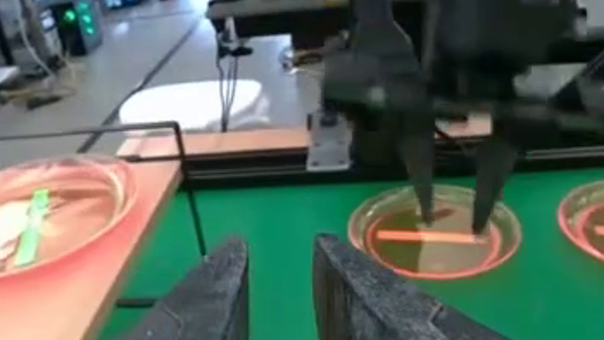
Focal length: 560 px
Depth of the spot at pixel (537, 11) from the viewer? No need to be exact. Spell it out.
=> Thirty-two centimetres
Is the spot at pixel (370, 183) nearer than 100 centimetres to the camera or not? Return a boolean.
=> True
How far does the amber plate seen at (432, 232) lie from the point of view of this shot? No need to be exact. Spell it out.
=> Fifty-seven centimetres
